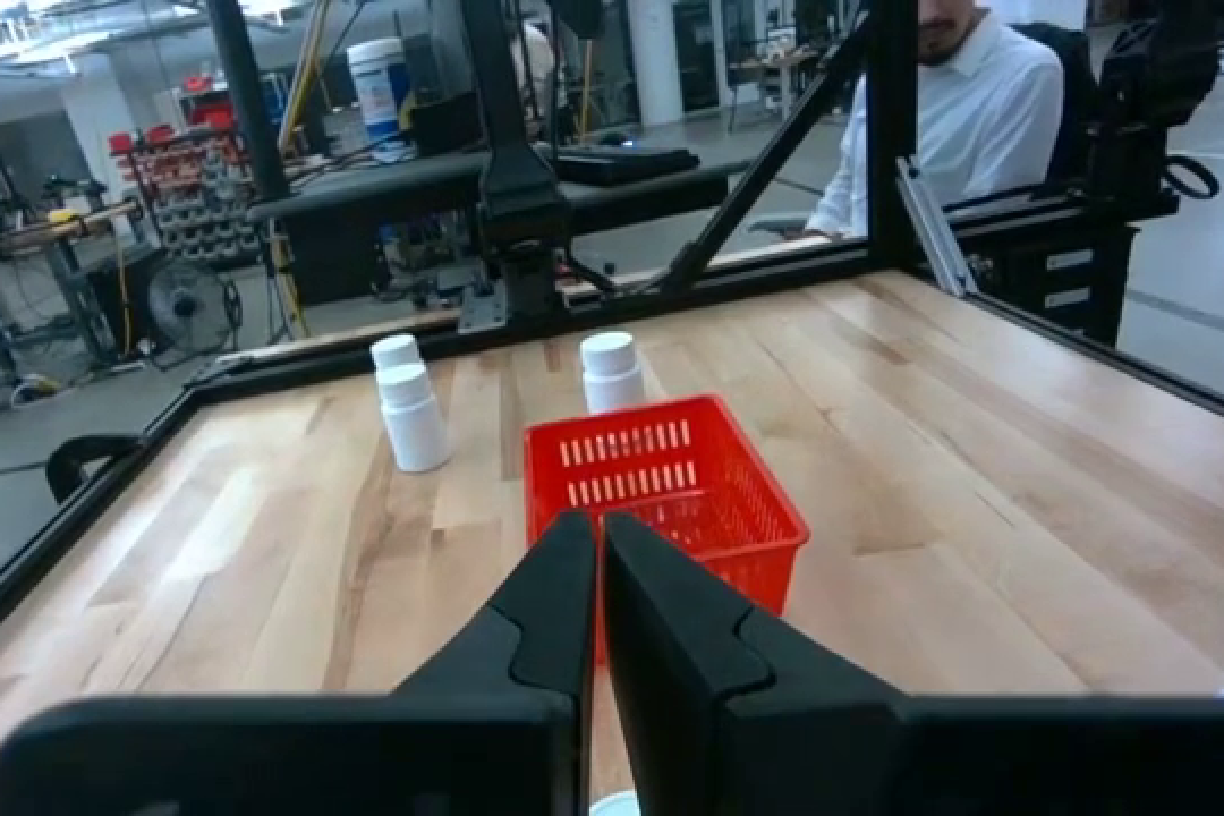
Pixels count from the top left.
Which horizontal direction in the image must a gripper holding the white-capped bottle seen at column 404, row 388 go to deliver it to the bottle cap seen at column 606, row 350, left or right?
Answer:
right
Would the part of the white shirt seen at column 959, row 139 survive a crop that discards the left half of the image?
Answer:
yes
